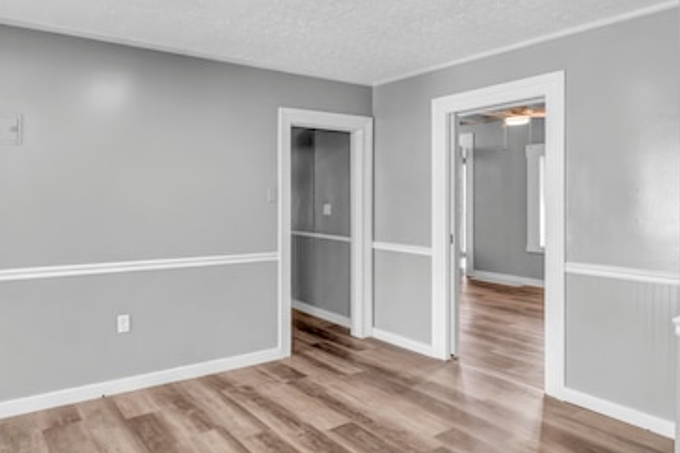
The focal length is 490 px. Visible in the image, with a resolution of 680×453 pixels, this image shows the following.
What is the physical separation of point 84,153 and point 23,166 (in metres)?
0.38

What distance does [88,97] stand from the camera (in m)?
3.06

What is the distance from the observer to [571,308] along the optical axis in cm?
336

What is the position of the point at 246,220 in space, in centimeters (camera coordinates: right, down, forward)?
(-78, -4, 389)

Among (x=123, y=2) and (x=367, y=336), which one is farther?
(x=367, y=336)

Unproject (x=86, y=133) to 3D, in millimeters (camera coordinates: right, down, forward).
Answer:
(-1706, -623, 3062)

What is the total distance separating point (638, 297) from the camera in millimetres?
3078

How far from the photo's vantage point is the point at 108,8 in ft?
8.52

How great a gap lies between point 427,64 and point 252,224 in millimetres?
1915

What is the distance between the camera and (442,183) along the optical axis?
414cm

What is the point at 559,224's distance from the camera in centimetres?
343

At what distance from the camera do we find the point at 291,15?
283 cm

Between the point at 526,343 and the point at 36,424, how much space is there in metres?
4.08

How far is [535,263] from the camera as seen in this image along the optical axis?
7.73 meters

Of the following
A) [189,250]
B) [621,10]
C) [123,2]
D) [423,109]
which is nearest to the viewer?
[123,2]

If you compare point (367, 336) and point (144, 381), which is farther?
point (367, 336)

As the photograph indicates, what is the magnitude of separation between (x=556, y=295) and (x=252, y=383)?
2.19 meters

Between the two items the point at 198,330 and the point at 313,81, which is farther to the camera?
the point at 313,81

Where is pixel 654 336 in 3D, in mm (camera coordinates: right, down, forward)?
(1764, 629, 3013)

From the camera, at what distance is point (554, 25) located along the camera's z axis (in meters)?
3.20

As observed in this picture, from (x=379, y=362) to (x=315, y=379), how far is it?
2.14 ft

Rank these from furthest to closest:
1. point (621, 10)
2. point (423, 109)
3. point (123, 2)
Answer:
point (423, 109) → point (621, 10) → point (123, 2)

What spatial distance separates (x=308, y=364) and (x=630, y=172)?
260 cm
